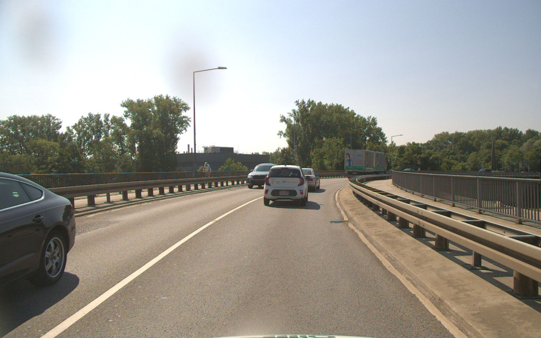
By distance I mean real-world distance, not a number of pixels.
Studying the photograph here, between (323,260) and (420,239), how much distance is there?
7.66 feet

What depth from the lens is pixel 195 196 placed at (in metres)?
21.4

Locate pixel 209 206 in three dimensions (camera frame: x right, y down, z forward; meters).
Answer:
(-2.27, 1.33, 15.78)

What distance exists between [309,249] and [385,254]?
1.27m

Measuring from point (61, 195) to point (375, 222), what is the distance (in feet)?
24.1

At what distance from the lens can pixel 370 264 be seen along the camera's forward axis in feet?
22.2

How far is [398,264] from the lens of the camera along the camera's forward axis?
6811 millimetres

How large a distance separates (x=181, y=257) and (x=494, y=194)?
861cm

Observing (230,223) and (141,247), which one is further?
(230,223)

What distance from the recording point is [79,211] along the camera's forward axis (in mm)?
6162

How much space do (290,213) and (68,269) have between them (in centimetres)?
816

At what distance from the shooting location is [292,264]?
682 centimetres

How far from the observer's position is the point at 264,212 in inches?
551

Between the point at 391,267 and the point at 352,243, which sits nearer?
the point at 391,267

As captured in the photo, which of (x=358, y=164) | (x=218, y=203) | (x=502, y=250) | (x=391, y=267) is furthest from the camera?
(x=358, y=164)

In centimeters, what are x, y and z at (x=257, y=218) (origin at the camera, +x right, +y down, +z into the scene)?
(-48, 136, 1228)

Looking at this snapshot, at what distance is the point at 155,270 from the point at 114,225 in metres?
4.89

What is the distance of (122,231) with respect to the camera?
9581mm

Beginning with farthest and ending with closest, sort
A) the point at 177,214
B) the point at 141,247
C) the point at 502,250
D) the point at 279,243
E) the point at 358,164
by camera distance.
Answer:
the point at 358,164
the point at 177,214
the point at 279,243
the point at 141,247
the point at 502,250

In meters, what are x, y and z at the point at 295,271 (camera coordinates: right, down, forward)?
(0.29, 1.41, 6.39)

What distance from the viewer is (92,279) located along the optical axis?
5762 millimetres

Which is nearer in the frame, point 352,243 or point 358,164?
point 352,243

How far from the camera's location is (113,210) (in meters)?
14.0
